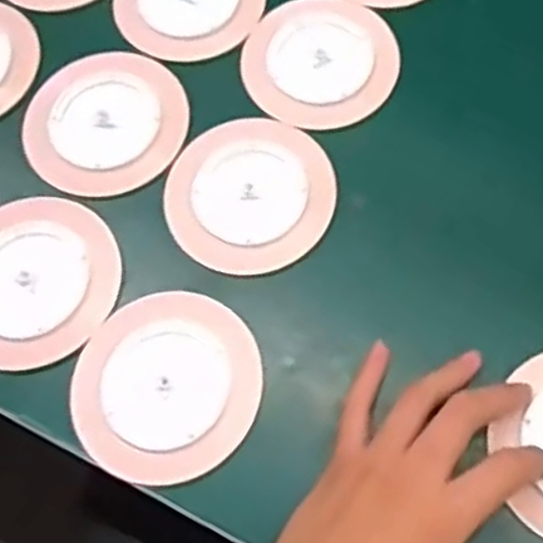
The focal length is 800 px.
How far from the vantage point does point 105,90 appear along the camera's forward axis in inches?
20.67

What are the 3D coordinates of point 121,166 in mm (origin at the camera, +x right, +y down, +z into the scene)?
(-93, -67, 511)

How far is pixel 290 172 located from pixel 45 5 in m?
0.219

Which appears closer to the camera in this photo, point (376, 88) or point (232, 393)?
point (232, 393)

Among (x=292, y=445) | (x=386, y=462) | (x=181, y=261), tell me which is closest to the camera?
(x=386, y=462)

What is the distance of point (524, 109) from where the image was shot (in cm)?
50.0

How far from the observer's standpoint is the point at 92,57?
1.753 ft

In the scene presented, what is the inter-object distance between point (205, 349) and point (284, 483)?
85 millimetres

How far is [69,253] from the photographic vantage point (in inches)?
19.42

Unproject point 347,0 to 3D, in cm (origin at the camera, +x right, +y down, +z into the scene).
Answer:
(5.2, -18.5, 53.2)

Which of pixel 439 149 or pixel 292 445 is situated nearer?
pixel 292 445

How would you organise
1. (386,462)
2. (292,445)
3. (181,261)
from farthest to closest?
1. (181,261)
2. (292,445)
3. (386,462)

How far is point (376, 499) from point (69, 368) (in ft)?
0.622

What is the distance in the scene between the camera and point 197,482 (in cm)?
44.5

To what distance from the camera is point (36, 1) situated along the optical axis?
56.0cm

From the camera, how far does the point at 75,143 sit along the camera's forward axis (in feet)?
1.686

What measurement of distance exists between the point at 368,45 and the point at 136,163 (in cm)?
16.8

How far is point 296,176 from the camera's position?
19.26 inches

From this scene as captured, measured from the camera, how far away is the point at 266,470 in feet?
1.442

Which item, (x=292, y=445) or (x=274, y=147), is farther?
(x=274, y=147)

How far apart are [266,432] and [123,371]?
0.086 meters

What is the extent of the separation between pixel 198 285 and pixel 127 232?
56 millimetres

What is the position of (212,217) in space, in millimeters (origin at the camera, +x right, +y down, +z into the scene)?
(-34, -33, 484)
